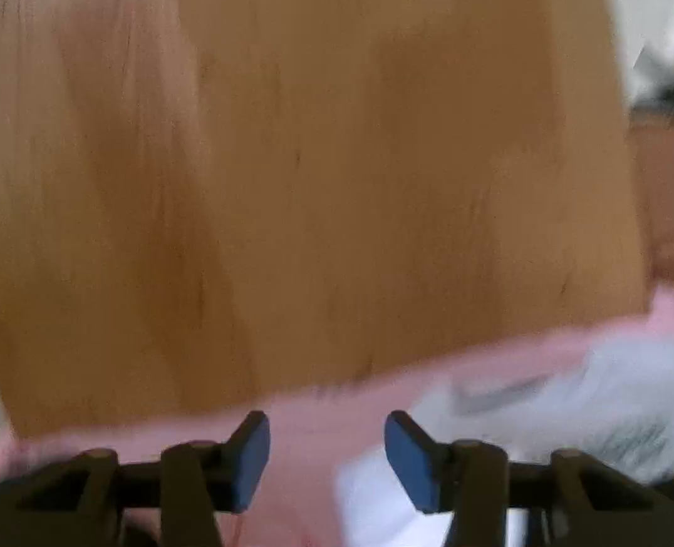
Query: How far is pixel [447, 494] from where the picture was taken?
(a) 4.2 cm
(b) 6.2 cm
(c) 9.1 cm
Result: (c)
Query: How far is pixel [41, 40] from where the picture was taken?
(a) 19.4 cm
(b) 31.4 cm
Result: (b)
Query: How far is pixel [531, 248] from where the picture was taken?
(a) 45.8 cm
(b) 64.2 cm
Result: (a)
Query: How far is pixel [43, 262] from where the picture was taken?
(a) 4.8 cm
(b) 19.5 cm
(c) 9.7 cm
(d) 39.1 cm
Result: (d)
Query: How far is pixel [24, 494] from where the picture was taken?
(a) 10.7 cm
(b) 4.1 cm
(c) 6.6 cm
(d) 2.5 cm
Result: (c)
